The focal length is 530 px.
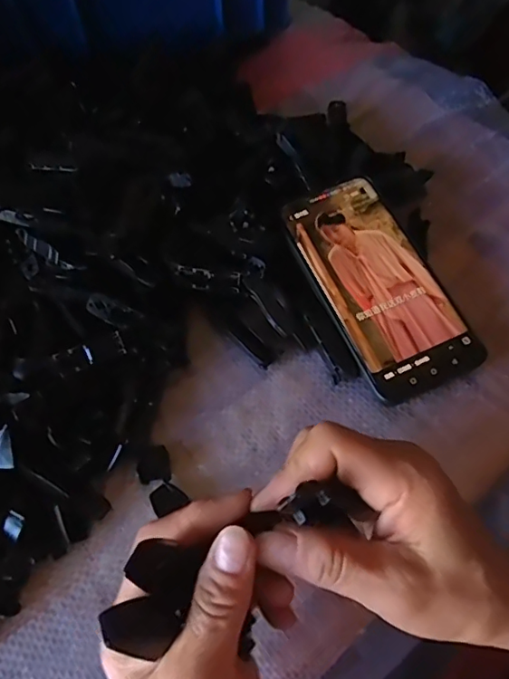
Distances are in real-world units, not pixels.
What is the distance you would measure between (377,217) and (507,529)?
0.709ft

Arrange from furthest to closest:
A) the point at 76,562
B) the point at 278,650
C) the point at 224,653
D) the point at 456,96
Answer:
the point at 456,96, the point at 76,562, the point at 278,650, the point at 224,653

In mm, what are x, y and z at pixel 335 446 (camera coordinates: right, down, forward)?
(31, 42, 204)

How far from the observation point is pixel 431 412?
327mm

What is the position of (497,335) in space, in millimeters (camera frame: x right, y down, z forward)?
(164, -3, 355)

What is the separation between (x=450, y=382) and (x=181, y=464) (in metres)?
0.178

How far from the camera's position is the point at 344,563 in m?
0.196

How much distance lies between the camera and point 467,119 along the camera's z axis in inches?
18.85

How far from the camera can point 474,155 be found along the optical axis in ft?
1.479

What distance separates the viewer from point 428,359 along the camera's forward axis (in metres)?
0.333

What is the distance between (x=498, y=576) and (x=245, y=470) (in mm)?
148

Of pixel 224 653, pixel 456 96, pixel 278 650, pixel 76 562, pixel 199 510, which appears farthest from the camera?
pixel 456 96

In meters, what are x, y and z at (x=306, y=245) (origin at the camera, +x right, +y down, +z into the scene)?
(0.036, -0.065, 0.366)

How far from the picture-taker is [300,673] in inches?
10.06

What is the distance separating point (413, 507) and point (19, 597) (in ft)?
0.695

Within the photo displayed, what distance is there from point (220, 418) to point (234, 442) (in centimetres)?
1.9

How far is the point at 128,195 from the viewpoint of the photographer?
361mm

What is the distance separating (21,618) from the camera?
0.274 metres

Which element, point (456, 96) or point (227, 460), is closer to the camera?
point (227, 460)

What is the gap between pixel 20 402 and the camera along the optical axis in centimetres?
30.3

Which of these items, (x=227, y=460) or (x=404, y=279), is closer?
(x=227, y=460)

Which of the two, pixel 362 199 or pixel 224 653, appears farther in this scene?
pixel 362 199

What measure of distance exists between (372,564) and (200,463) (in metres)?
0.143
